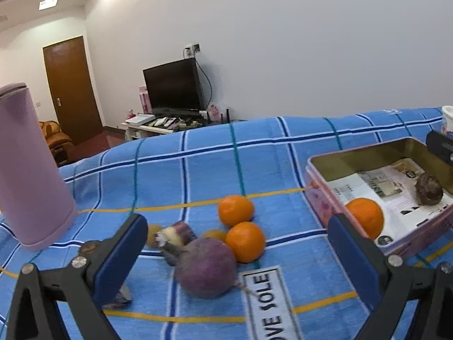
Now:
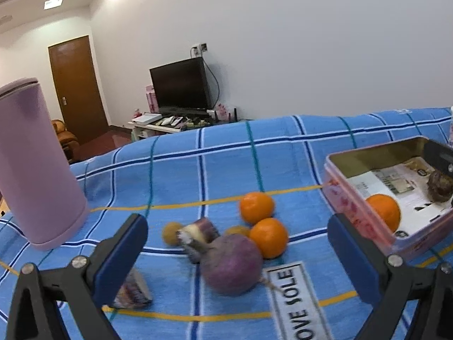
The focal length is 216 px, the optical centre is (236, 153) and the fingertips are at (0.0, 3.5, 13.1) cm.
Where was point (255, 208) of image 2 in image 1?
[233, 211]
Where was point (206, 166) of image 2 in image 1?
[189, 168]
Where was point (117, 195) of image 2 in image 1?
[104, 197]
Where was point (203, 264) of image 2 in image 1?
[177, 267]
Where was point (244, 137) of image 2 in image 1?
[227, 139]
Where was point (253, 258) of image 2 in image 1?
[226, 263]
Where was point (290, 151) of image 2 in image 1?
[273, 154]
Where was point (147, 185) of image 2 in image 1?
[132, 187]
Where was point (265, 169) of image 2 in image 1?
[247, 171]
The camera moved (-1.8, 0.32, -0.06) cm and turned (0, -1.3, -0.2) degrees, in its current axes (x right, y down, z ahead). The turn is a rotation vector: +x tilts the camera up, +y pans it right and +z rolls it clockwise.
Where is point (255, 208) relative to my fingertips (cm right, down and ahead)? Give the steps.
Same point in image 1: (233, 211)
Lens distortion: too large to triangulate
Estimated depth ≈ 22.2 cm
Right of the camera = (x - centre x) × depth / focal length = (255 - 236) × 22.2 / 216 = 2.0 cm
Down from the camera = (y - centre y) × depth / focal length = (208 - 153) × 22.2 / 216 = 5.7 cm
From the fingertips = (right, down, depth) - fingertips = (2.0, 5.7, 22.2) - (0.0, 3.5, 13.1) = (2.0, 2.2, 9.1) cm
Would closing now pinch that exact spot? no
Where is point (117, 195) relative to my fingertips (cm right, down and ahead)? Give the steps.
Same point in image 1: (104, 197)
Lens distortion: too large to triangulate
Estimated depth ≈ 30.5 cm
Right of the camera ≈ -19.2 cm
Down from the camera ≈ 6.6 cm
From the fingertips = (right, down, depth) - fingertips = (-19.2, 6.6, 30.5) - (0.0, 3.5, 13.1) = (-19.2, 3.1, 17.4) cm
Would closing now pinch that exact spot? no
